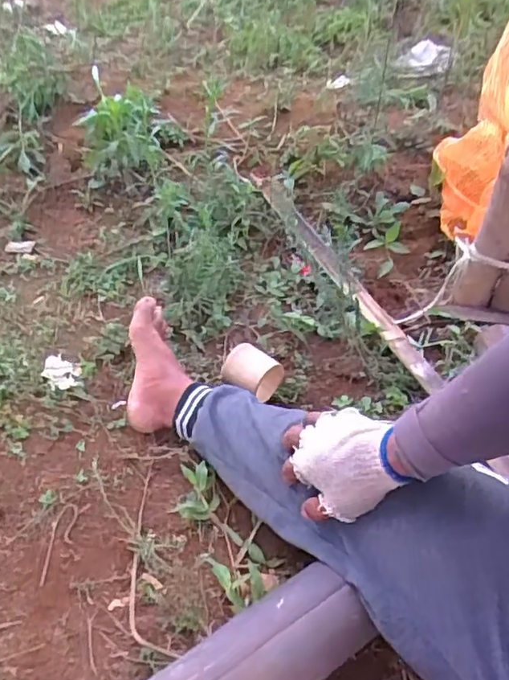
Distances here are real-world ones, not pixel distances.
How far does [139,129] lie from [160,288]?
0.314 meters

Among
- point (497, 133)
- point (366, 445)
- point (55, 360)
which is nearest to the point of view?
point (366, 445)

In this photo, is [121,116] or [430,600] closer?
[430,600]

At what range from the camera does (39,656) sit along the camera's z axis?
0.658 meters

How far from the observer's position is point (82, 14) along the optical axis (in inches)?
76.71

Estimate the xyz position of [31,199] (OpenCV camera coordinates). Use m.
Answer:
(-0.516, -0.323, 1.371)

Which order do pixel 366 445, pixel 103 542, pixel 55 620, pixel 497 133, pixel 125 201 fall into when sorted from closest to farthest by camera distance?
pixel 366 445 < pixel 55 620 < pixel 103 542 < pixel 497 133 < pixel 125 201

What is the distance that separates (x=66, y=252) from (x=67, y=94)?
1.289ft

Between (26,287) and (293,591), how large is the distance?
0.853m

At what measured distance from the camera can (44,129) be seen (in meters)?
1.366

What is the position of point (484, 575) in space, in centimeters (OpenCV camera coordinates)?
(20.8, 21.3, 51.7)

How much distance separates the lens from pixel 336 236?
46.08 inches

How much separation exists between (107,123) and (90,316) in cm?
42.4

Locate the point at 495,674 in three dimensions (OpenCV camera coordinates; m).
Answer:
(0.202, 0.280, 0.475)

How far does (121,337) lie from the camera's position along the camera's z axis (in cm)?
104.2

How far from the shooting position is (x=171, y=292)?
1.111 m

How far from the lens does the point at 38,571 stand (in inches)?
28.89

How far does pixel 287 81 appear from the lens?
1.476 m

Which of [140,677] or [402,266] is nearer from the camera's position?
[140,677]

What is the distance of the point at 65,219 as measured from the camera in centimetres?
130.8

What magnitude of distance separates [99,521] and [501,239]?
0.780 metres

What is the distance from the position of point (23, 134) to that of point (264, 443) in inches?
39.68
